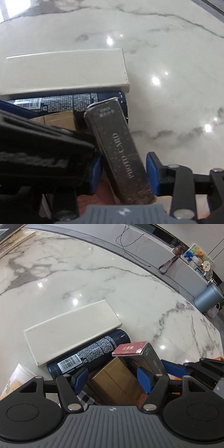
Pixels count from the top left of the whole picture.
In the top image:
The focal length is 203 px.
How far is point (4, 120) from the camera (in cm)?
6.2
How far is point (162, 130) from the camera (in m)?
0.23
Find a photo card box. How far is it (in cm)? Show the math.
Position in the image: (120, 151)
Edge pixels: (104, 160), (135, 148)
Apparent size = √((135 − 104)² + (160 − 148)²) = 33 px
Real size ≈ 2.3 cm
Depth = focal length × real size / apparent size = 203 × 2.3 / 33 = 14.1 cm
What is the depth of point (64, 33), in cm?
29.2
